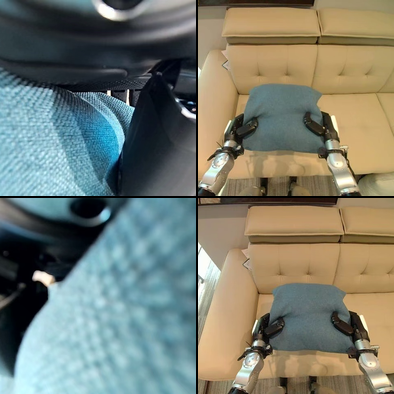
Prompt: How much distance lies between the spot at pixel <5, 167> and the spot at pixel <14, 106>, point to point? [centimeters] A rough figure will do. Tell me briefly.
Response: Looks like 3 cm.

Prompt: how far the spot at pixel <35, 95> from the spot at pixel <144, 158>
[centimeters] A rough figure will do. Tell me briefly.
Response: Somewhere around 7 cm.

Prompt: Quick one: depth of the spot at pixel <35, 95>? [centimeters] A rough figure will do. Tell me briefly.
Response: About 7 cm.

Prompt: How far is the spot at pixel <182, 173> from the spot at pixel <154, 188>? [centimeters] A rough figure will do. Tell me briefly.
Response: About 2 cm, straight-line.

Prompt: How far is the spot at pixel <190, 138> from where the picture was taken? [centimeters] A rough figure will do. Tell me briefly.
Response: Approximately 6 cm.

